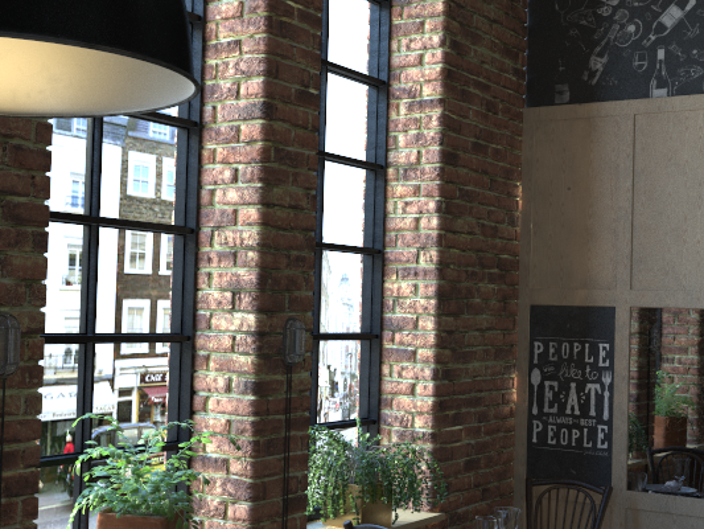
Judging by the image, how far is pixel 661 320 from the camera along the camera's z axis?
16.3 feet

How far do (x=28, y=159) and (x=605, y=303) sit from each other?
303 centimetres

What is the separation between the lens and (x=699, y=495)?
4.87m

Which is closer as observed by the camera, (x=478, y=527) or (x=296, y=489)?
(x=296, y=489)

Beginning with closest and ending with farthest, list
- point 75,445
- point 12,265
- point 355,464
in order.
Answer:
point 12,265 → point 75,445 → point 355,464

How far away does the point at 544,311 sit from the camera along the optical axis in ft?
17.2

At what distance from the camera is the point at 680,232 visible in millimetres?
4956

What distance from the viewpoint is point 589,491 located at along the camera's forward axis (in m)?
5.08

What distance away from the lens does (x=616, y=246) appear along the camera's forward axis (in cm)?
509

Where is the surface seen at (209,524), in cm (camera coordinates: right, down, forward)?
(-45, 81, 362)

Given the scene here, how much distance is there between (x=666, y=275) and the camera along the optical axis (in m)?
4.98

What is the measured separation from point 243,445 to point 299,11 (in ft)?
4.55

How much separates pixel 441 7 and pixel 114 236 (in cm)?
188

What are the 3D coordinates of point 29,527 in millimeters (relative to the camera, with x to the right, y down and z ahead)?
(-773, 632, 2740)

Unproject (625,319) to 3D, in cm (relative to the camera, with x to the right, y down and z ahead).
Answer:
(114, 23, 505)

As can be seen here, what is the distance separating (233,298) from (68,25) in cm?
249

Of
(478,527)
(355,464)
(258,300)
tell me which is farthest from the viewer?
(478,527)

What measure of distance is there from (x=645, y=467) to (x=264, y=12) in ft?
8.51

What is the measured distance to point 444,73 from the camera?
4.65 metres

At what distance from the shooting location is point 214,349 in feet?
11.9

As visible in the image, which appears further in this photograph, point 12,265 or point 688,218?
point 688,218

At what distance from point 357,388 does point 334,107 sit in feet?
3.64

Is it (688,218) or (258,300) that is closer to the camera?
(258,300)
